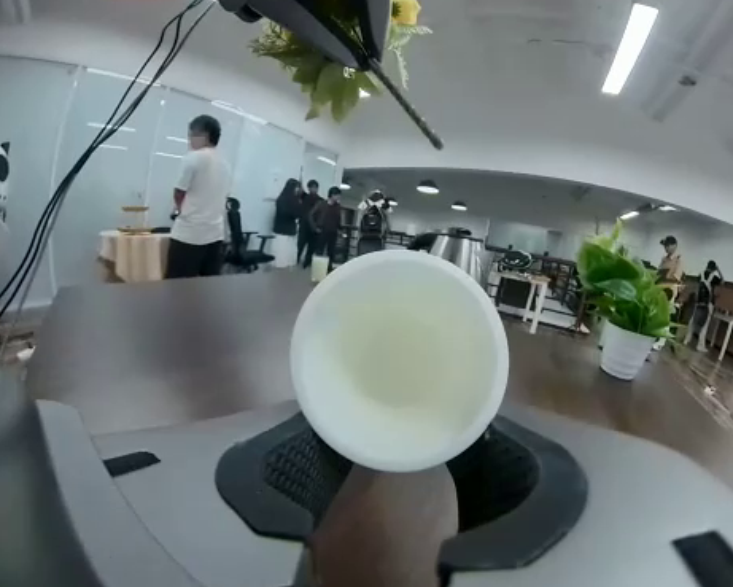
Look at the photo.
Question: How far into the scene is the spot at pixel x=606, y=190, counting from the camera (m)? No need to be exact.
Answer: 2.1 m

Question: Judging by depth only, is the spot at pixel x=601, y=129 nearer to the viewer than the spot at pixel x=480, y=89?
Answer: yes

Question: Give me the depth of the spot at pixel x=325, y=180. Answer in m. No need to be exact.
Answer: 4.1 m

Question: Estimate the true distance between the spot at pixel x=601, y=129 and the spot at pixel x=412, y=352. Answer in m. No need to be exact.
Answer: 4.1 m

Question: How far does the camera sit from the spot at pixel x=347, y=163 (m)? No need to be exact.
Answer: 4.3 m

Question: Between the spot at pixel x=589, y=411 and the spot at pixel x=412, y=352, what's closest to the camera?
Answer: the spot at pixel x=412, y=352

